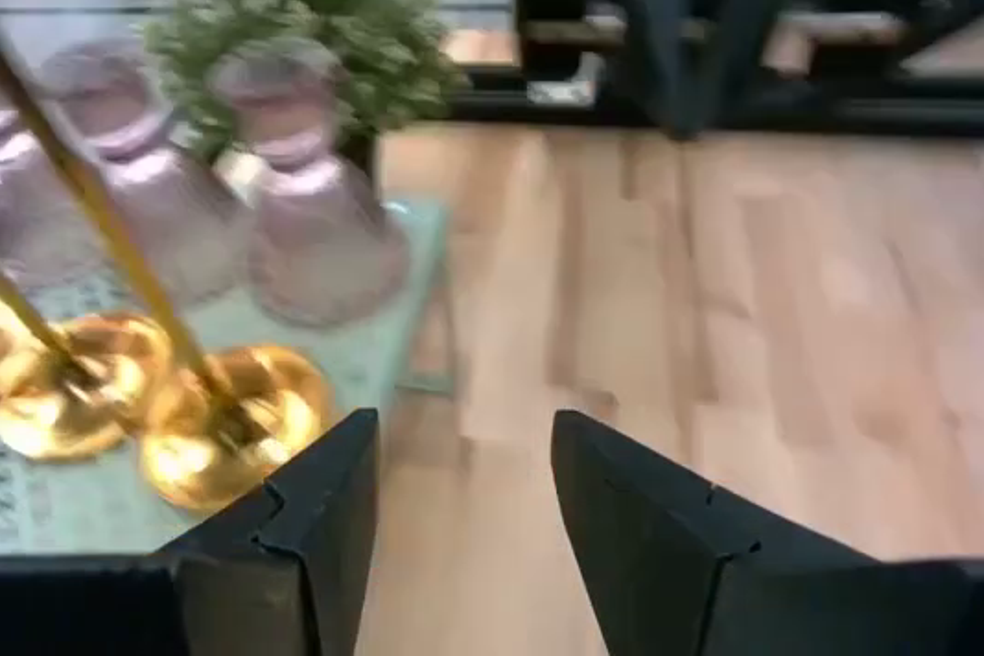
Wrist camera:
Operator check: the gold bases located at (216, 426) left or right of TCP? Left.
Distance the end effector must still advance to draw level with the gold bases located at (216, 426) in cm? ~7.7cm.
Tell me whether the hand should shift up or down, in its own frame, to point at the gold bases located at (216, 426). Down.
